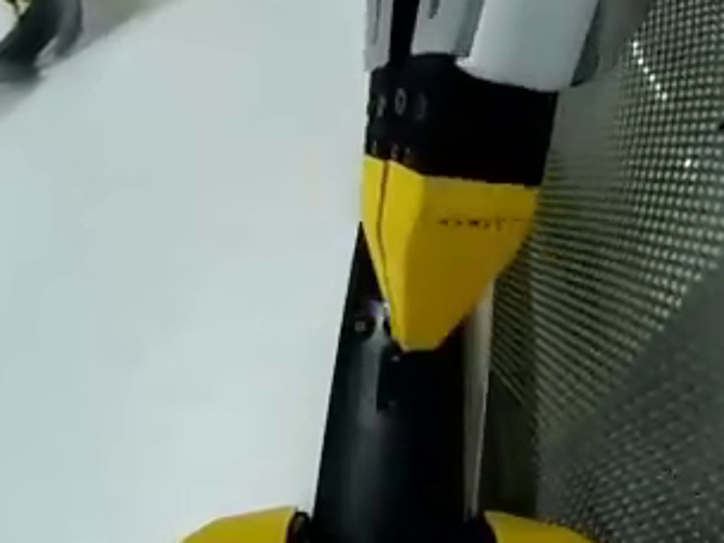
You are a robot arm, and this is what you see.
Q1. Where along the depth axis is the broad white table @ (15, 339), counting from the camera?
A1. Maybe 0.184 m.

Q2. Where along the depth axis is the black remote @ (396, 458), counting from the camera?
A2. Maybe 0.104 m.

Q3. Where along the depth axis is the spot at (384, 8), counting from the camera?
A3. Maybe 0.104 m.

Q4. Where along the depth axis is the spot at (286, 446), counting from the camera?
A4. Maybe 0.141 m.

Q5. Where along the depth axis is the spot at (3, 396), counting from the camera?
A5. Maybe 0.164 m.

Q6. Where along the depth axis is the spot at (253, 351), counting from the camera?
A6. Maybe 0.165 m.

